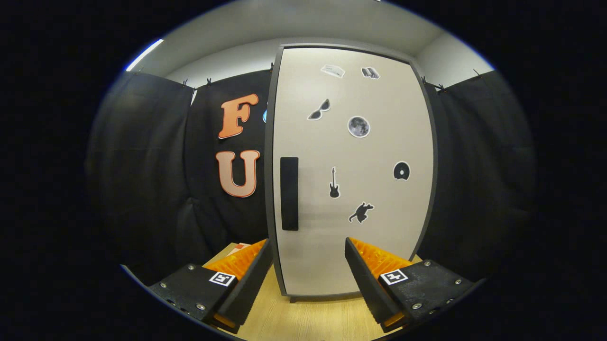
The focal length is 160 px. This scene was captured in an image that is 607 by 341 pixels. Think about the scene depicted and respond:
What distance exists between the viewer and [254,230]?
953mm

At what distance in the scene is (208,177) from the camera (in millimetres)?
935

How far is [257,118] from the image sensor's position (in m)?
0.877

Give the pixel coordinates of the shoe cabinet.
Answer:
(351, 166)

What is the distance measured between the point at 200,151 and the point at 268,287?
1049 mm

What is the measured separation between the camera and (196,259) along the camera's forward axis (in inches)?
33.26

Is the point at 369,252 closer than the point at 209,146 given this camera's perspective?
Yes

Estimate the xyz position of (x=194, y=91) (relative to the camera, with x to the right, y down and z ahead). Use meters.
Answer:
(-0.984, -0.845, 0.860)

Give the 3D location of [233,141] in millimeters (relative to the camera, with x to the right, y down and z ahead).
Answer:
(-483, -260, 904)

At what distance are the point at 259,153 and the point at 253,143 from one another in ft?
0.278

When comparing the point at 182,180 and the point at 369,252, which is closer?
the point at 369,252

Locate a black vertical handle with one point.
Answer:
(289, 193)

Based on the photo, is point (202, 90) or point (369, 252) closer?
point (369, 252)

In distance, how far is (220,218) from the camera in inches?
38.07

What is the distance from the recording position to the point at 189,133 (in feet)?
2.886

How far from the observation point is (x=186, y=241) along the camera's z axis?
83.5 centimetres

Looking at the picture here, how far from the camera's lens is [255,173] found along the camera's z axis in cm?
91.0

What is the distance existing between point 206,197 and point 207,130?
56.1 centimetres

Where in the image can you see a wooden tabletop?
(308, 319)

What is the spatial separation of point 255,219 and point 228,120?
2.593 ft
